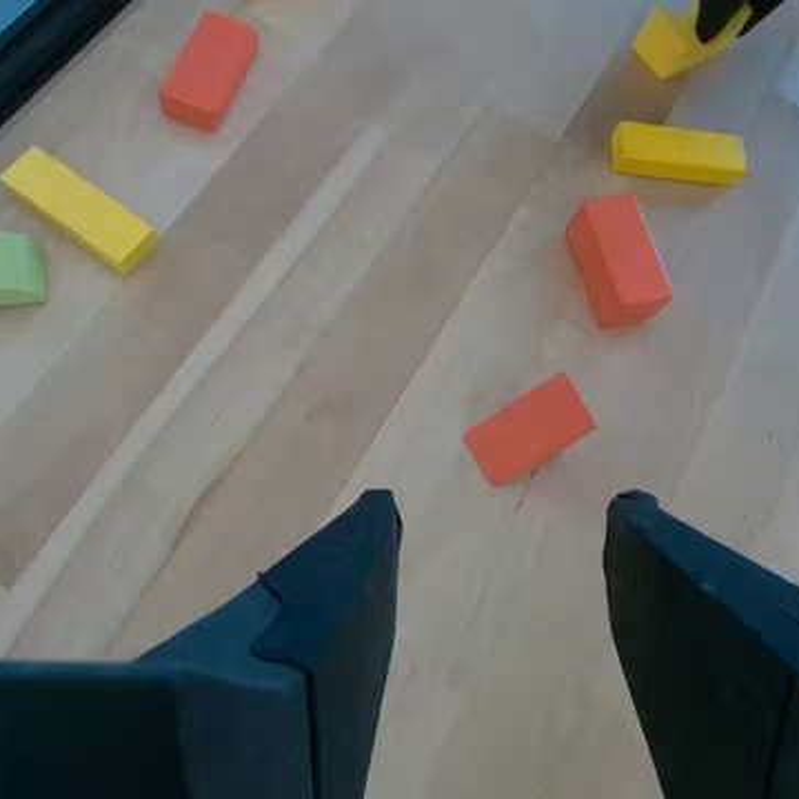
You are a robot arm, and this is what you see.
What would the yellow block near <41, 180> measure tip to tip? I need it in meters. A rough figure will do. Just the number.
0.08

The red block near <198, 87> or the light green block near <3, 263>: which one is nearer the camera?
light green block

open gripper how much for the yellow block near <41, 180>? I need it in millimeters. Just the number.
25

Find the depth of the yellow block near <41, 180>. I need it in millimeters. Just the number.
335

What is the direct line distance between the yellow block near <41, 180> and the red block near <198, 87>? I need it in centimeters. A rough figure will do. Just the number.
9

